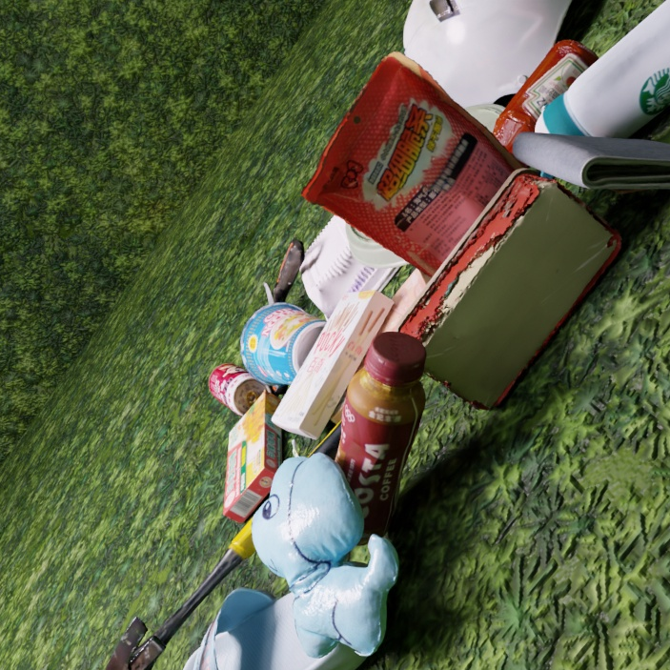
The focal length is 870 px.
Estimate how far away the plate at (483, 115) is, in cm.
92.0
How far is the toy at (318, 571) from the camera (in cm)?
61.7
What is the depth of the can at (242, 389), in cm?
111.7
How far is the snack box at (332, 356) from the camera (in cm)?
87.2
